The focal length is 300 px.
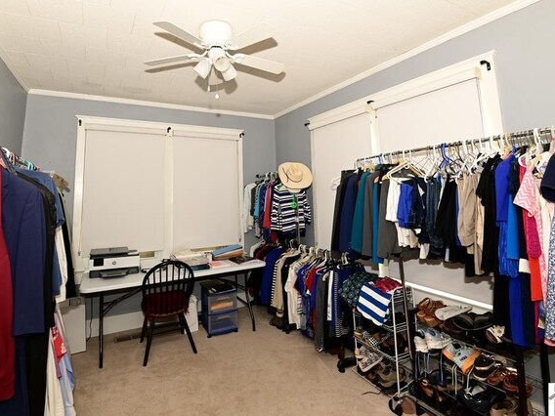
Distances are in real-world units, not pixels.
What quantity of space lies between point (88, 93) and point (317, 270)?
314cm

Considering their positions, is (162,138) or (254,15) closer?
(254,15)

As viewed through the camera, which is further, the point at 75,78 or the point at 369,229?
the point at 75,78

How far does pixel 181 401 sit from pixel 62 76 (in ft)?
10.1

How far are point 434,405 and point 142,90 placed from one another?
3.83 meters

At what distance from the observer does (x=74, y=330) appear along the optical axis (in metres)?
2.99

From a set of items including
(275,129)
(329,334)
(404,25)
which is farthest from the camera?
(275,129)

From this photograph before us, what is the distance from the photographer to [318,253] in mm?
3215

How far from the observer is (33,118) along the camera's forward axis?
320 centimetres

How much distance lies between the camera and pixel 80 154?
3.37 m

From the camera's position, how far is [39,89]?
3.20m

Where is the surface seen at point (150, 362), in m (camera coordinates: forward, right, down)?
(2.76, -1.15, 1.41)

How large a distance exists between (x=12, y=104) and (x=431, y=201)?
3599 mm

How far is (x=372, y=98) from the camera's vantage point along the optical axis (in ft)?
9.50

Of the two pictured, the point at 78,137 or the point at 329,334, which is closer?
the point at 329,334

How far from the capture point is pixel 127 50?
2450 mm

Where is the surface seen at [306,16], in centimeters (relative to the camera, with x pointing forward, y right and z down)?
(206, 20, -130)

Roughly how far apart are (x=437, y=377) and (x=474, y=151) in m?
1.58

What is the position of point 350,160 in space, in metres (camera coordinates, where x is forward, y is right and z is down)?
(3.17, 0.76, -0.50)

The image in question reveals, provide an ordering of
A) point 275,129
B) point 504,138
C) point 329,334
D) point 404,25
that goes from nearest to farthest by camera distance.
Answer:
point 504,138 < point 404,25 < point 329,334 < point 275,129

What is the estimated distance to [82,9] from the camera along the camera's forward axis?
1931 mm

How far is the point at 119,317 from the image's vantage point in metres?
3.49

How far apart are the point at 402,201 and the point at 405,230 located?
0.22 meters
